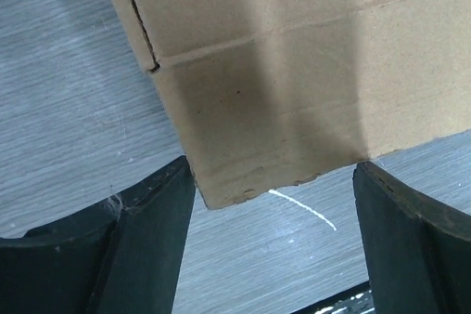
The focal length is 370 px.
Prompt: how far left-right is the box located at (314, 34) relative to the hand
(in m)
Response: 0.015 metres right.

Prompt: How far forward must the end effector still travel before its fingertips draw level with the box? (in m)
Response: 0.015 metres.

